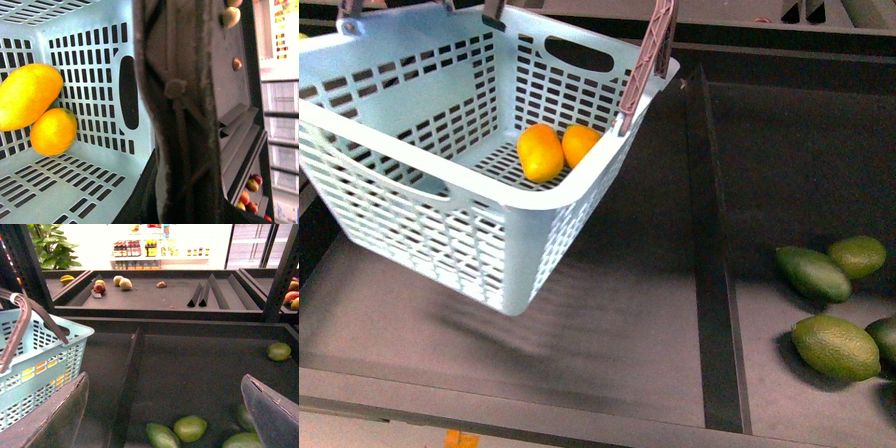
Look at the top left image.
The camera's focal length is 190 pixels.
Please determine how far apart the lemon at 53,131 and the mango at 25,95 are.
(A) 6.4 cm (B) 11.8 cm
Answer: (A) 6.4 cm
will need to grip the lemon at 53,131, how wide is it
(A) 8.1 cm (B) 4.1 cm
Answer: (A) 8.1 cm
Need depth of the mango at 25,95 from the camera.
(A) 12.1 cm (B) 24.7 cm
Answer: (B) 24.7 cm
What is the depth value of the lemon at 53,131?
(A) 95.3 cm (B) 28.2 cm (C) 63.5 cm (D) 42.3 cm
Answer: (B) 28.2 cm
